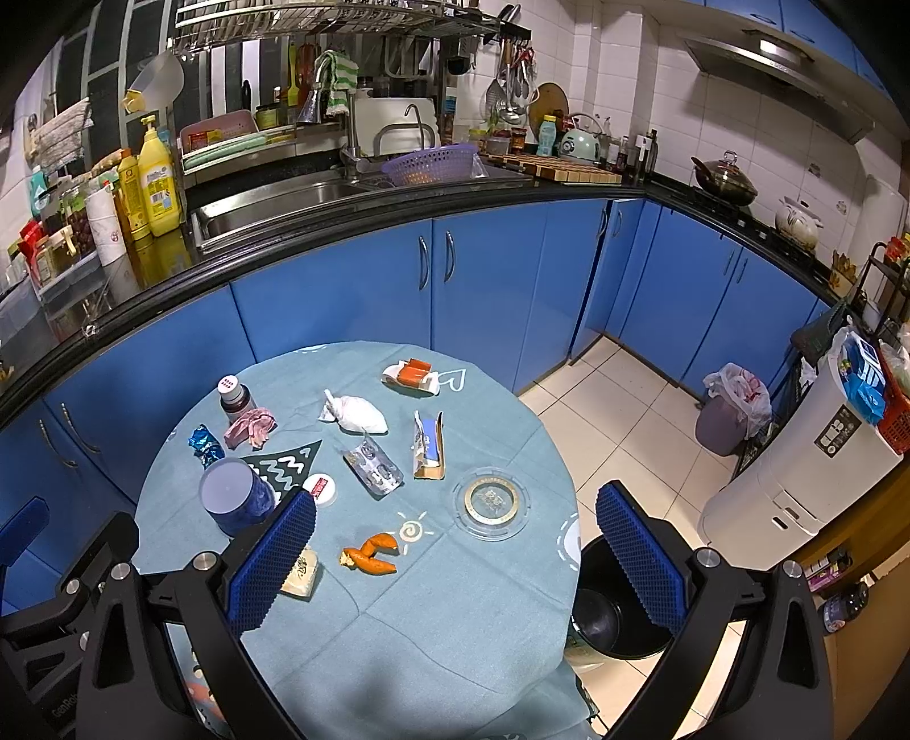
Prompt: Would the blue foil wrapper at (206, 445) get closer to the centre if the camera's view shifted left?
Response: yes

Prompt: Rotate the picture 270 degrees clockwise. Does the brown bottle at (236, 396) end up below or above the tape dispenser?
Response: below

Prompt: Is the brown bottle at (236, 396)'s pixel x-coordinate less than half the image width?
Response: yes

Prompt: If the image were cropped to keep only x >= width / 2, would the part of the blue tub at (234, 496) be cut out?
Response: yes

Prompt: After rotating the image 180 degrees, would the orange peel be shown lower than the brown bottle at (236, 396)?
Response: no

